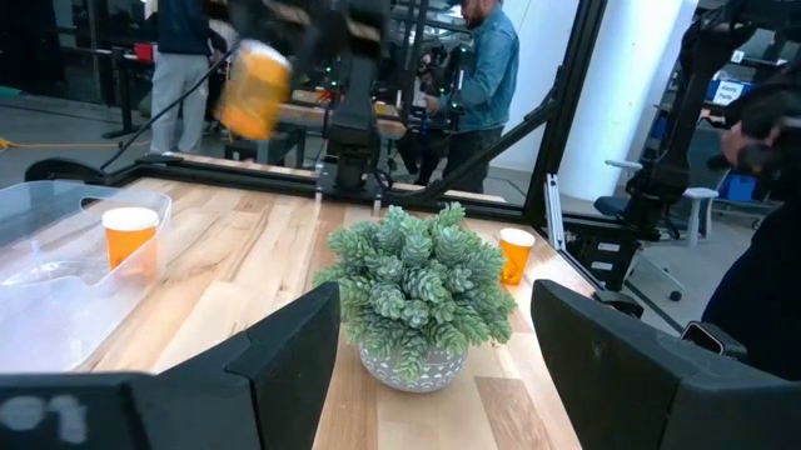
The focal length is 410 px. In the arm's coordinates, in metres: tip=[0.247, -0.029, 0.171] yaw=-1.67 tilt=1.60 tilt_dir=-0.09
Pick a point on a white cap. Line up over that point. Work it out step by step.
White cap: at (123, 219)
Spot straight below the gripper: below the image
Gap right in the image ~ -0.261 m
Gap up in the image ~ 0.260 m
Image right, in the arm's axes = (cos(yaw), sin(yaw)) = (cos(-1.67), sin(-1.67)) = (-0.099, -0.995)
Image up, in the arm's axes = (-sin(yaw), cos(yaw)) = (0.995, -0.099)
Move = gap right * image right + gap up * image up = -0.261 * (-0.099, -0.995) + 0.260 * (0.995, -0.099) = (0.285, 0.234) m
Target = tip + move = (0.247, -0.029) + (0.285, 0.234) = (0.532, 0.205) m
Length of the move = sqrt(0.285**2 + 0.234**2) = 0.369 m
Lined up already (within 0.02 m)? 0.369 >= 0.02, so no
